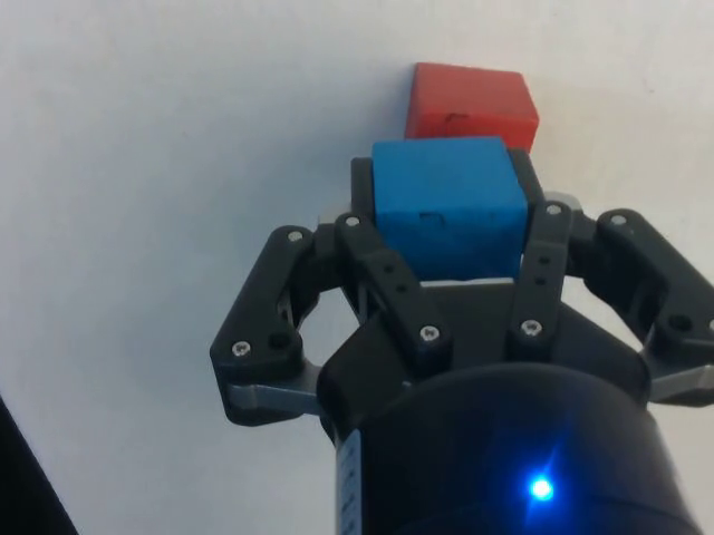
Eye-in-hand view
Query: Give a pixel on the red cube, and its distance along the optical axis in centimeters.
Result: (470, 103), 29.0 cm
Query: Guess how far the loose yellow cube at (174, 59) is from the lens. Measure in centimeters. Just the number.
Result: not found
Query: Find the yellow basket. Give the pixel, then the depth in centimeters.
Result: not in frame
